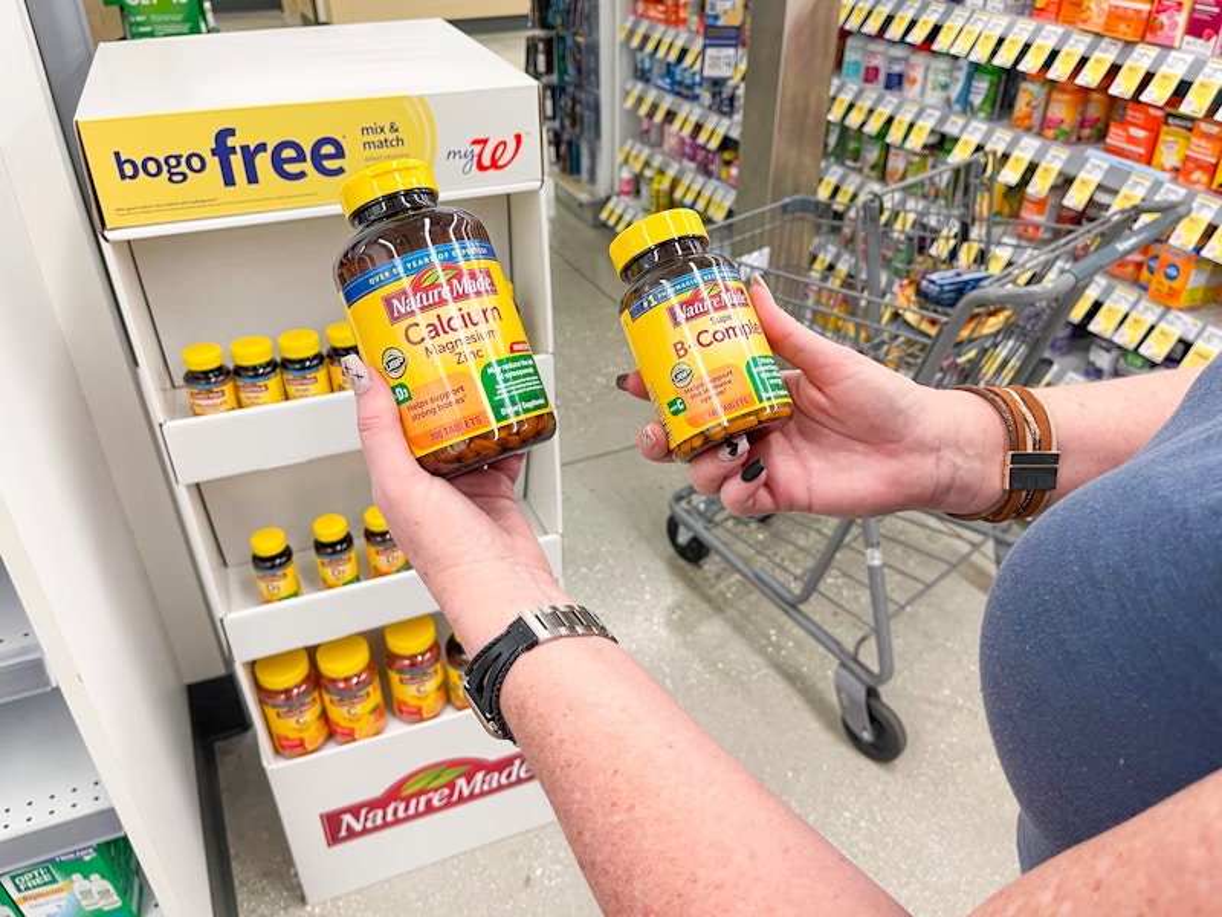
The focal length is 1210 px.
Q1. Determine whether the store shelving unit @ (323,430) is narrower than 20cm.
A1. no

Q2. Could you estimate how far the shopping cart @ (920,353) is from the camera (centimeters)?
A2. 188.8cm

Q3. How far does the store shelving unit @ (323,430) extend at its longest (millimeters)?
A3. 967mm

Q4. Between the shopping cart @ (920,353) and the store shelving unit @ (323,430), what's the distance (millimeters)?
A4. 987mm

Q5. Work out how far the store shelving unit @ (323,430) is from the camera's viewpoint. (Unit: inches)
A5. 52.2in

